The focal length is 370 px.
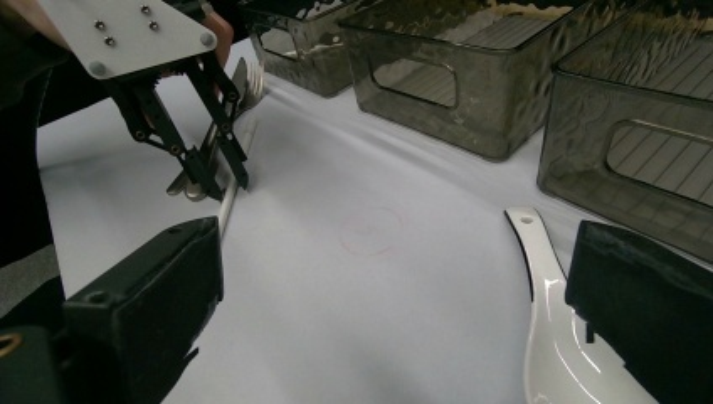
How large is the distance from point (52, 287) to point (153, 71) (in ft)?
0.61

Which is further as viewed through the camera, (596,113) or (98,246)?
(98,246)

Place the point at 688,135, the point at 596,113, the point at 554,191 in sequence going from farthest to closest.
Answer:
the point at 554,191 → the point at 596,113 → the point at 688,135

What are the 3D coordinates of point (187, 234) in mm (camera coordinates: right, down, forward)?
(-35, 7, 77)

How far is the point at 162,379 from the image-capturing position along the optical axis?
0.211 ft

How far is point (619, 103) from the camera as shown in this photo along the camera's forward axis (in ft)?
0.52

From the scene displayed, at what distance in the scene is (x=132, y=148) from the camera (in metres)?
0.38

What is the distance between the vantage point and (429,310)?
0.590 feet

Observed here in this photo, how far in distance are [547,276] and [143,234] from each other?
0.879 ft

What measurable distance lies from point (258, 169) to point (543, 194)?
21.2 centimetres

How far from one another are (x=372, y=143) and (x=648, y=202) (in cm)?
18.1

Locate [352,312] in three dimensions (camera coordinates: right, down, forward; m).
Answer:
(-0.002, 0.057, 0.188)

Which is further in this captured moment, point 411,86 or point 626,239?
point 411,86

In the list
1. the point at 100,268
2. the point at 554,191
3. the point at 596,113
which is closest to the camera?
the point at 596,113

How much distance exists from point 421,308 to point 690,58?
0.997 feet

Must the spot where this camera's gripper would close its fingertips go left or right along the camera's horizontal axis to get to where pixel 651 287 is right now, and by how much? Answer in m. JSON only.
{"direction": "right", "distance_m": 0.045}

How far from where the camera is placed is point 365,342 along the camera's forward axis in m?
0.17

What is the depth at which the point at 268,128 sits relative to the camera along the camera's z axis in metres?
0.35

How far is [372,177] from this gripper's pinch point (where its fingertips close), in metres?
0.15

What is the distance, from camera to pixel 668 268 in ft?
0.21

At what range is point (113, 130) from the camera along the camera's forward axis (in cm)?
42.5

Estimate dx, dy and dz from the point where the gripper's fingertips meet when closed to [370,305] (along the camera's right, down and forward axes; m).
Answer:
(-0.001, 0.047, 0.077)

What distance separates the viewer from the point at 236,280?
0.22 meters

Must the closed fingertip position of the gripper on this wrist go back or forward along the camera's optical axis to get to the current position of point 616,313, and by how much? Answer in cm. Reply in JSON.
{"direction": "back", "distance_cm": 3.8}

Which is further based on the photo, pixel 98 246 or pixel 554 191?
pixel 98 246

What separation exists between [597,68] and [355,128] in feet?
0.58

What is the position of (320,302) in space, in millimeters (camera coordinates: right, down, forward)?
(-19, 54, 196)
